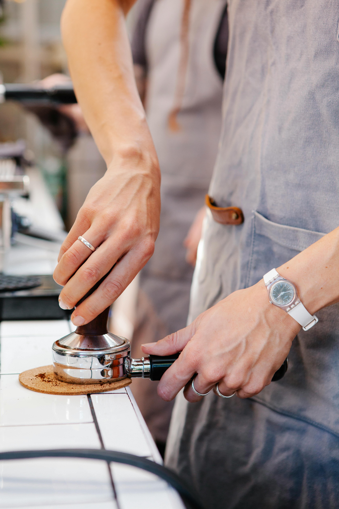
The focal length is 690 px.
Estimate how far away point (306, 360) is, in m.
0.694
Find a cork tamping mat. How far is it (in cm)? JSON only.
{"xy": [62, 388], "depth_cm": 60.3}
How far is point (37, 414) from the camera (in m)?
0.563
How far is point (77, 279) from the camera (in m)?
0.616
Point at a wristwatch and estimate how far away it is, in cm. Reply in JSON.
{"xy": [287, 299], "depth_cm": 61.5}
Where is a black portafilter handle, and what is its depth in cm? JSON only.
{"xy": [169, 360], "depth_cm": 63.4}
